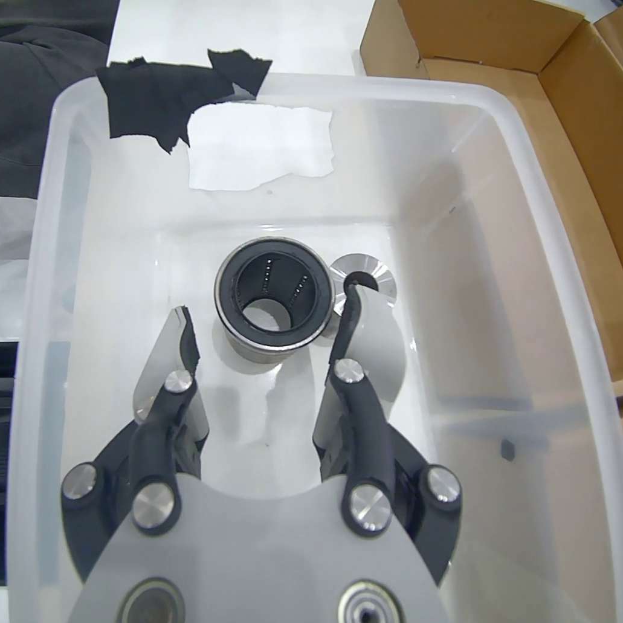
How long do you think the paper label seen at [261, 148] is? 7.0 cm
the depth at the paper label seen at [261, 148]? 14.3 cm
